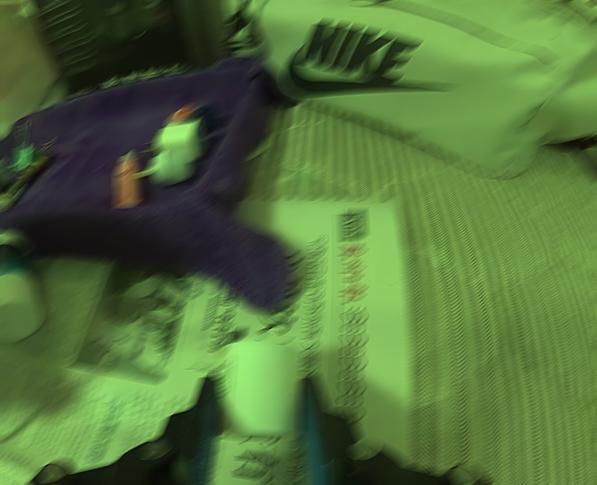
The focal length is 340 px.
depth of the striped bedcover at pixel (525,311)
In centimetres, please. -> ~16.2 centimeters
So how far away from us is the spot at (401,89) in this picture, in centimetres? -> ~22.8 centimeters
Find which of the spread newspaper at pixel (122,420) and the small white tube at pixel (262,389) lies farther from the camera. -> The spread newspaper
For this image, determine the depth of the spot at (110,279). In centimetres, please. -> ~18.1 centimeters
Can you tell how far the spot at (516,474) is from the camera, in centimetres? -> ~10.5 centimeters
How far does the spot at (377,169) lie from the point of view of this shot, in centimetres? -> ~24.0 centimeters
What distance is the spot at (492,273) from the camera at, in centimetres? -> ~17.9 centimeters
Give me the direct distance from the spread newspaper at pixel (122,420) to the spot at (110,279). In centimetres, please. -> ~9.0 centimeters
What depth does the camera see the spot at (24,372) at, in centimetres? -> ~13.7 centimeters
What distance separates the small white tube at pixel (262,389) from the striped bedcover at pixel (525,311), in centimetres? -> ~16.2 centimeters
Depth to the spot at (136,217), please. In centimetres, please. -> ~16.2 centimeters
